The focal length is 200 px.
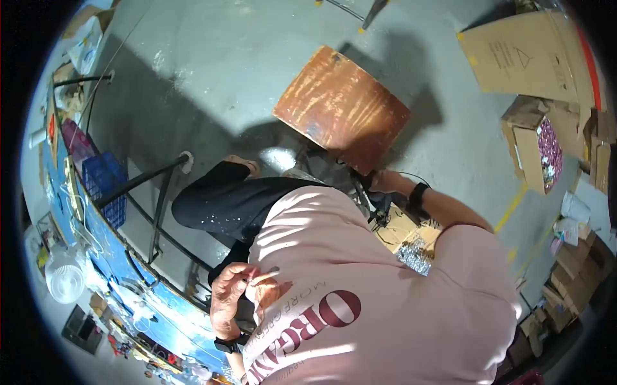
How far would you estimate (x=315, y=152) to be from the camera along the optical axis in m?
0.912

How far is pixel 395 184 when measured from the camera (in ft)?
1.521

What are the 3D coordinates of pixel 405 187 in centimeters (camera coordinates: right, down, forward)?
(19.8, -0.5, 44.2)

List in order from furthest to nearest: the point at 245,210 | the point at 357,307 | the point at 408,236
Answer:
the point at 408,236, the point at 245,210, the point at 357,307

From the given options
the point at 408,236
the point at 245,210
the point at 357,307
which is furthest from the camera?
the point at 408,236

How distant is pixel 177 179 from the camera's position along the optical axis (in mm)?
885

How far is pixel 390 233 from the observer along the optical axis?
2.739 ft

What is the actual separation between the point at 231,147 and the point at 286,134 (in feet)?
0.901

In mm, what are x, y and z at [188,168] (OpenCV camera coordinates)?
(-724, -112, 889)

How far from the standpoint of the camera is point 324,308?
0.167 meters

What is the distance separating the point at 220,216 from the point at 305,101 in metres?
0.338

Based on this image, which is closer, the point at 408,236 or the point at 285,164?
the point at 408,236

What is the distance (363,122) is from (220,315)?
0.526 metres

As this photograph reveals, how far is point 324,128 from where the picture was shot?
18.98 inches

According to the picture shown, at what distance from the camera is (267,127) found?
87.1cm

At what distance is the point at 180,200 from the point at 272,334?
45.5 cm

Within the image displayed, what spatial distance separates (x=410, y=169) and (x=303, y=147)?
21.59 inches

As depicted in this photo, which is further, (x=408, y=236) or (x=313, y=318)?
(x=408, y=236)

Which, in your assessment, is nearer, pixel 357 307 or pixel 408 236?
pixel 357 307

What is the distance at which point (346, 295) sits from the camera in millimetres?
172

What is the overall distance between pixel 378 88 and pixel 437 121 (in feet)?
2.001

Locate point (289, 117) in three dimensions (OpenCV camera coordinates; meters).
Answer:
(-0.082, -0.180, 0.469)

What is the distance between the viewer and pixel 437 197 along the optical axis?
0.347m
